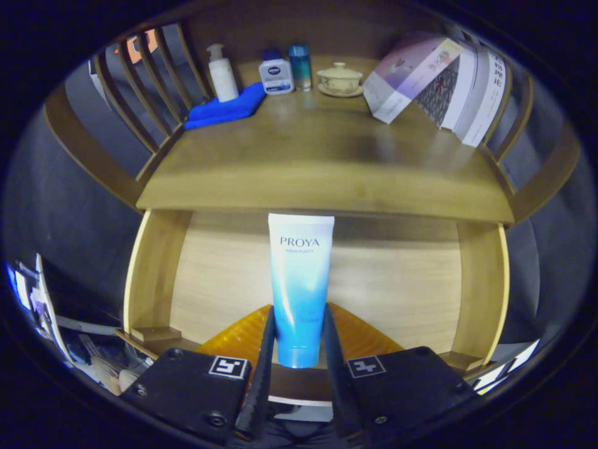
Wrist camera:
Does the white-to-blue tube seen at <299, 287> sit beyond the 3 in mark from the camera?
yes
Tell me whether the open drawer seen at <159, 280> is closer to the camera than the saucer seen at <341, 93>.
yes
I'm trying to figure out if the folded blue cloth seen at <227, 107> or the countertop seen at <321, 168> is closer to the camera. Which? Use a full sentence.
The nearer to the camera, of the folded blue cloth seen at <227, 107> and the countertop seen at <321, 168>, is the countertop.
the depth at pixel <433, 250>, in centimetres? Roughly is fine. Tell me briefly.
Pixel <433, 250> lies at roughly 26 cm from the camera.
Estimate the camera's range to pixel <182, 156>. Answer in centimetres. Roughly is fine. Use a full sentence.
Relative to the camera, pixel <182, 156> sits at a depth of 27 cm.
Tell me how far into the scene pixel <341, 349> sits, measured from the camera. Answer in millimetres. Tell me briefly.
The distance between the lens and pixel <341, 349> is 75 mm.
